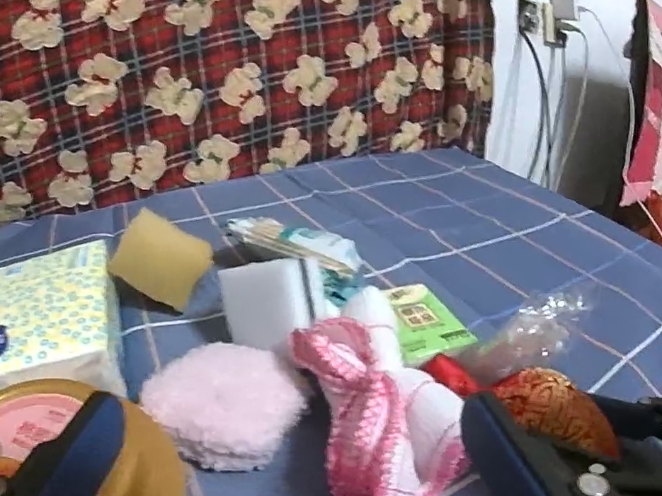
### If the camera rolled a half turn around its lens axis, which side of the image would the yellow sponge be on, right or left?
right

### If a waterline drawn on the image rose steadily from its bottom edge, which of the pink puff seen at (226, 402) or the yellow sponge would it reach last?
the yellow sponge

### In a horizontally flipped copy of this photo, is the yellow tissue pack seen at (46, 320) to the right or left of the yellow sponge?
right

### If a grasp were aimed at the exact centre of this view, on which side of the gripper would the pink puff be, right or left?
left

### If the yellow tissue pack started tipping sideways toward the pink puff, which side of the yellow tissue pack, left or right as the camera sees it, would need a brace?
right

